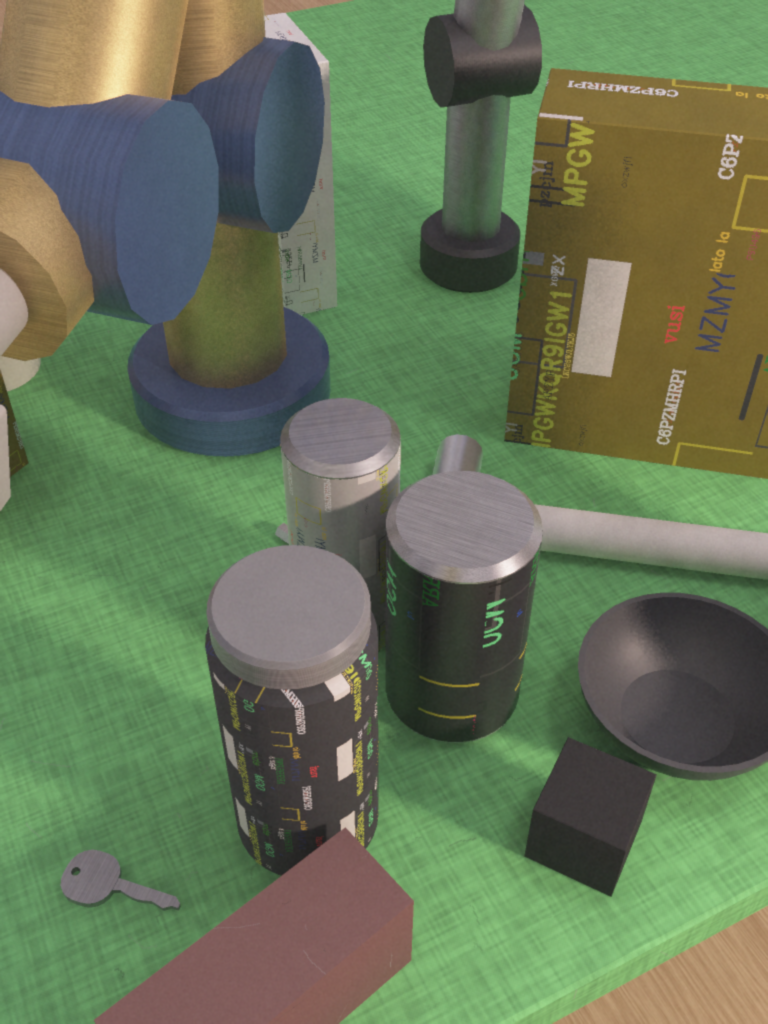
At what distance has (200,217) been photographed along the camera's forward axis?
1.670ft

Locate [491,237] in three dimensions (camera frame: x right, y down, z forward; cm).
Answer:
(7.6, -19.5, 78.7)

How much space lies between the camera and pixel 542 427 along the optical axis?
0.668 meters

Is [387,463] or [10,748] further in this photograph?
[10,748]

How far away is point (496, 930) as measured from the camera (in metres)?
0.462

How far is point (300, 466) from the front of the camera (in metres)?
0.473

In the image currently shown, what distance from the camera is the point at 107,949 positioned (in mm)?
457

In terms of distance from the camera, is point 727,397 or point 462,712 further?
point 727,397

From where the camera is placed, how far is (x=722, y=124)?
531 millimetres

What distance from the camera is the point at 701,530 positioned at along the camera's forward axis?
1.947 feet

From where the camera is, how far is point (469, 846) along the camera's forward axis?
0.490 metres

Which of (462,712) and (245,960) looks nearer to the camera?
(245,960)

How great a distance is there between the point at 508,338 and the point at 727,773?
0.370 meters

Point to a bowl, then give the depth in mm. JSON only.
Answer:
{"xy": [679, 684], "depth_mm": 548}

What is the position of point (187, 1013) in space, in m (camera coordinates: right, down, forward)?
(-0.069, 0.175, 0.387)

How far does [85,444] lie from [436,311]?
26.3 cm

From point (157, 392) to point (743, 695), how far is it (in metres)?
0.371

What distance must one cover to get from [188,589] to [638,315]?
285 mm

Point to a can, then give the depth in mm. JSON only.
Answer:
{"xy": [458, 603], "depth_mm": 452}
